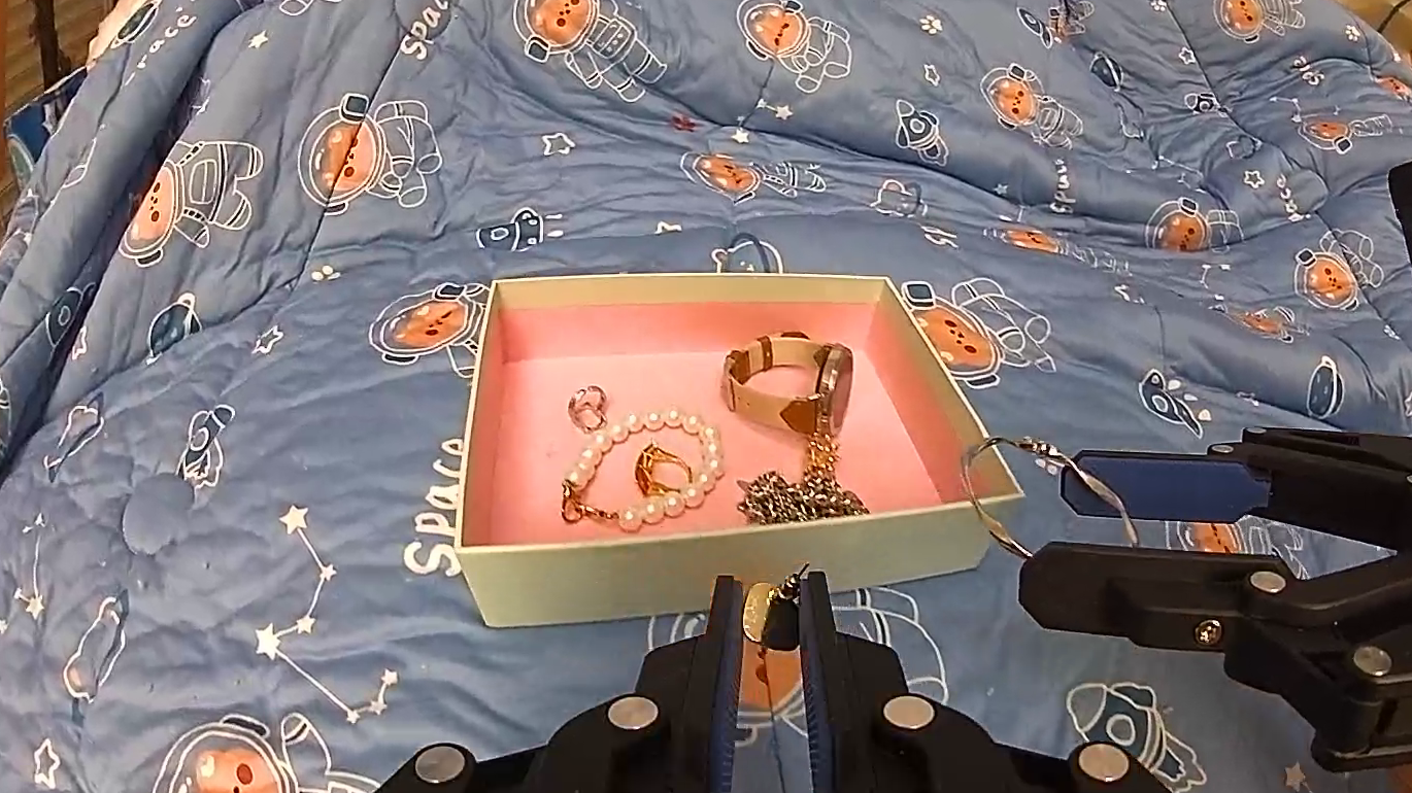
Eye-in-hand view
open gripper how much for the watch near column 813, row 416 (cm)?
Around 6.2 centimeters across.
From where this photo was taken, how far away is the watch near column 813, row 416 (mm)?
The camera is 275 millimeters from the watch near column 813, row 416.
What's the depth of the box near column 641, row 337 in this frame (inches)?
Its depth is about 12.1 inches.
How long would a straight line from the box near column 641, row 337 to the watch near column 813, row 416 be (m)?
approx 0.097 meters
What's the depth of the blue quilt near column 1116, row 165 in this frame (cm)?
Maybe 54.6 centimeters.
